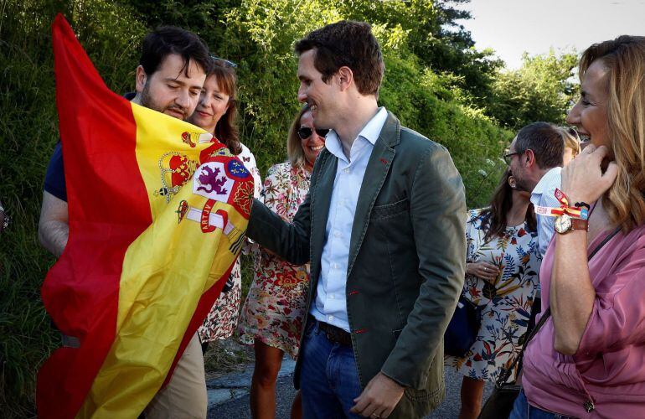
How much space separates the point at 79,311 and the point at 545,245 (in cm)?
246

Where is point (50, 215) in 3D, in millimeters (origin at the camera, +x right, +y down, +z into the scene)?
(-1204, 28, 2766)

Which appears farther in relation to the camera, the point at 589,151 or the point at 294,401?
the point at 294,401

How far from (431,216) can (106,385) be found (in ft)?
4.77

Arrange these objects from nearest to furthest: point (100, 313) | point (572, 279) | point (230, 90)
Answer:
point (572, 279), point (100, 313), point (230, 90)

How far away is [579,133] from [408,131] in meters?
0.69

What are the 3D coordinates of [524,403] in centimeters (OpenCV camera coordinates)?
(78, 75, 241)

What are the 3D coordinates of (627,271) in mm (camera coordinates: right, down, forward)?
(1009, 203, 2062)

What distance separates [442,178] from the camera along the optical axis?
2.49 meters

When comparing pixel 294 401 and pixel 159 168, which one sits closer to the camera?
pixel 159 168

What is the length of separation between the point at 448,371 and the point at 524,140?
3.05 metres

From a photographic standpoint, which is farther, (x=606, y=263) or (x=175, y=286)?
(x=175, y=286)

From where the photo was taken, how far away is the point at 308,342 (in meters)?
2.89

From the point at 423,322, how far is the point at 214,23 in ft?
19.1

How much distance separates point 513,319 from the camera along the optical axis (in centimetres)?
432

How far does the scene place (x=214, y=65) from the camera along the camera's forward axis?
4293mm

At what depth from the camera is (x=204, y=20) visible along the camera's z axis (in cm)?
716

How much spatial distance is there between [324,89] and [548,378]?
4.91 feet

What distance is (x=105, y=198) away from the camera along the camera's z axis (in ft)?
8.88

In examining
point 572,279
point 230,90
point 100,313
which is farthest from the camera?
point 230,90

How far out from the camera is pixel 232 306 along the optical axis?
4.19 m

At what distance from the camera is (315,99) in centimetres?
282

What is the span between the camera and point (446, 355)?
434 cm
